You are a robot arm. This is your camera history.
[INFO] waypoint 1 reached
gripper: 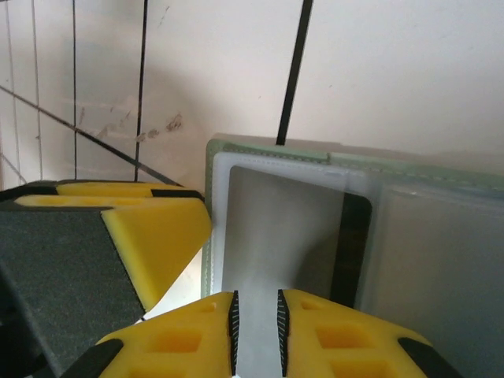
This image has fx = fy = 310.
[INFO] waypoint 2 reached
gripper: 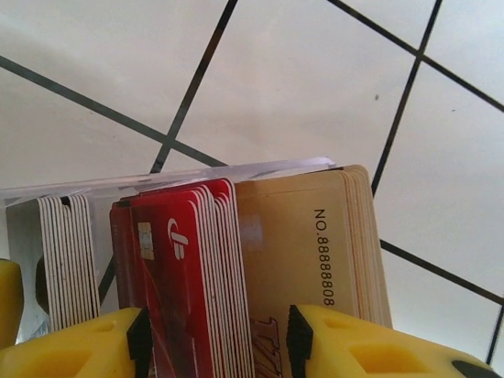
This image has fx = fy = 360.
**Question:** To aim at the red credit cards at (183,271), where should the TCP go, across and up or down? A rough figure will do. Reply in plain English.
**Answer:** 0.01 metres to the left and 0.02 metres up should do it.

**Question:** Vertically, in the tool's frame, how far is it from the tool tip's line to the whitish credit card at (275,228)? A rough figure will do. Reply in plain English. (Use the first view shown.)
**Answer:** Shift 0.01 metres up to line up.

